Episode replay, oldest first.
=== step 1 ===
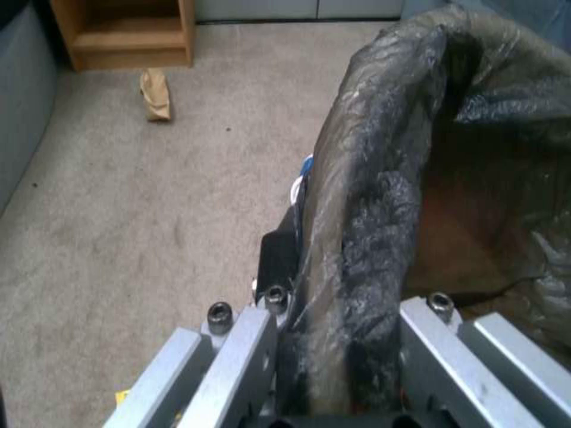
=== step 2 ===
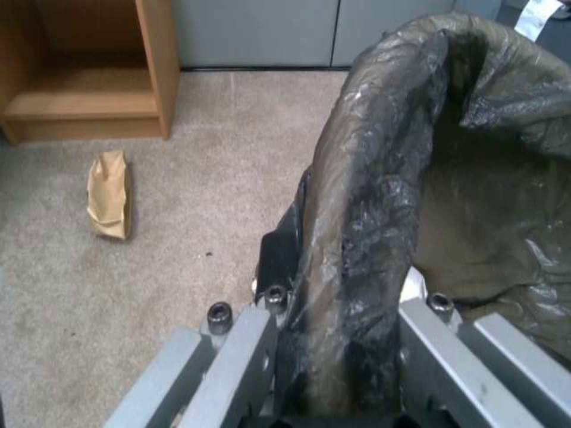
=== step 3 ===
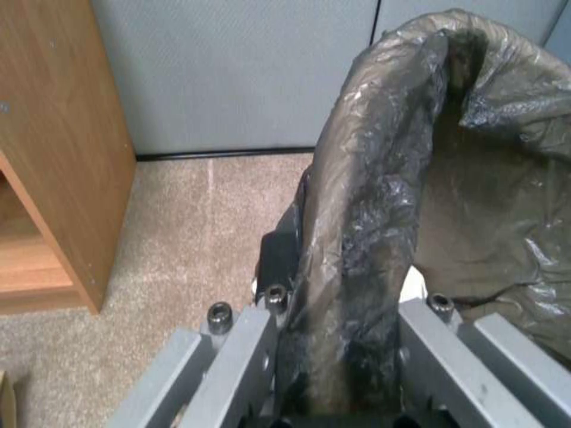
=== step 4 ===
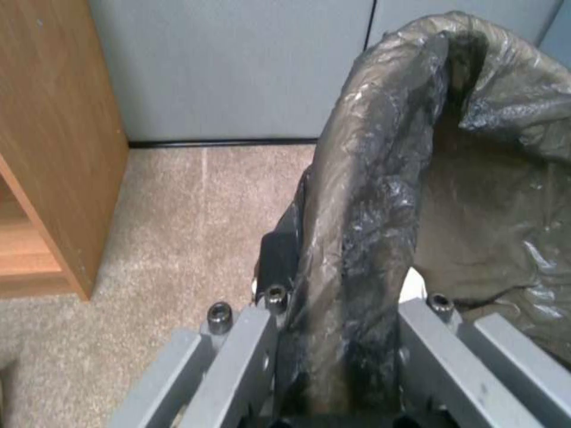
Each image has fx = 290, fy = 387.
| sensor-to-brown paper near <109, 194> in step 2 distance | 678 mm. |
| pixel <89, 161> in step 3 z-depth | 513 mm. |
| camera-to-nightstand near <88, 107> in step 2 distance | 813 mm. |
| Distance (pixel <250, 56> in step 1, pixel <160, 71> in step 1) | 381 mm. |
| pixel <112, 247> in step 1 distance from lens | 677 mm. |
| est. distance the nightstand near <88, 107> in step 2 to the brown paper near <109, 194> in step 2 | 269 mm. |
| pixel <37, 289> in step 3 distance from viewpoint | 478 mm. |
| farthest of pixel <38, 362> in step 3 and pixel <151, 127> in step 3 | Pixel <151, 127> in step 3. |
